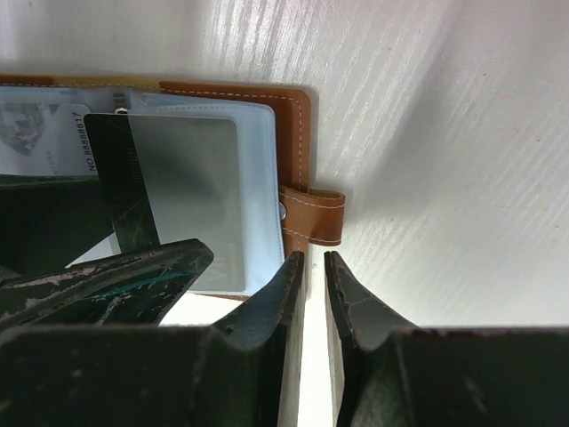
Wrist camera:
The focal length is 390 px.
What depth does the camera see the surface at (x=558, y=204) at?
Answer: ~134mm
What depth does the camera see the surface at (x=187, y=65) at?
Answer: ~146mm
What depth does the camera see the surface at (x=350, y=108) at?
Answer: ~138mm
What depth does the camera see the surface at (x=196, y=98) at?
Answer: ~144mm
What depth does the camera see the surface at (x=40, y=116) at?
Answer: ~157mm
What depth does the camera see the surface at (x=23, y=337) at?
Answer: ~36mm
